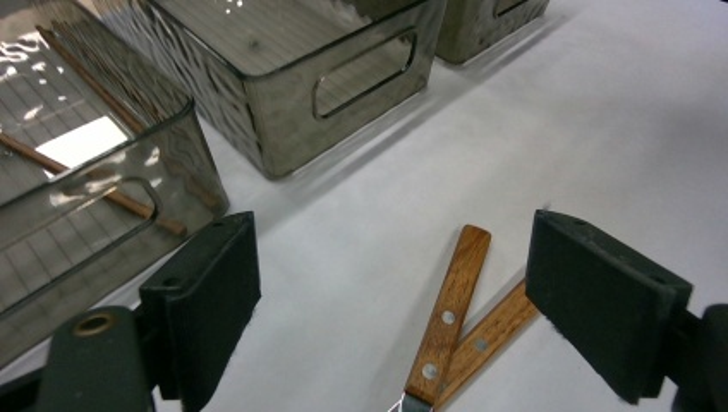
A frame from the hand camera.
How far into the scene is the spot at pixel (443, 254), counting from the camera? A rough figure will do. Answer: approximately 21 centimeters
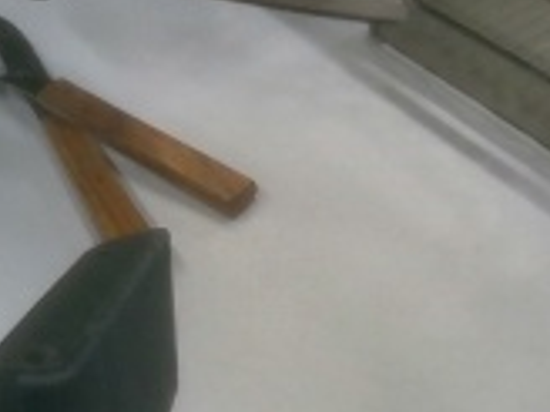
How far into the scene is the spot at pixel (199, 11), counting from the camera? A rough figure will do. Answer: approximately 37 centimeters
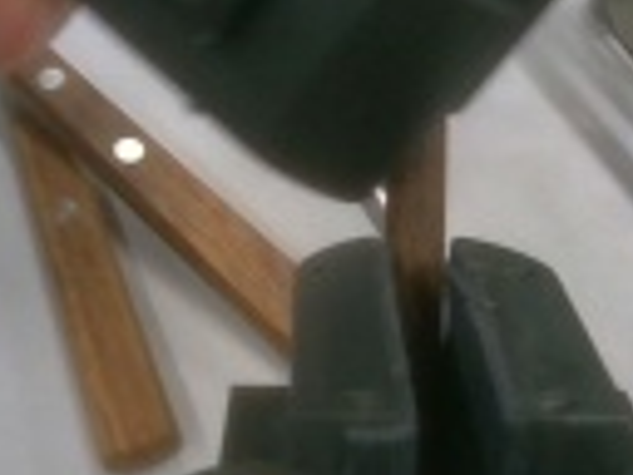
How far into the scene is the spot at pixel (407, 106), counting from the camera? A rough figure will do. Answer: approximately 9 centimeters
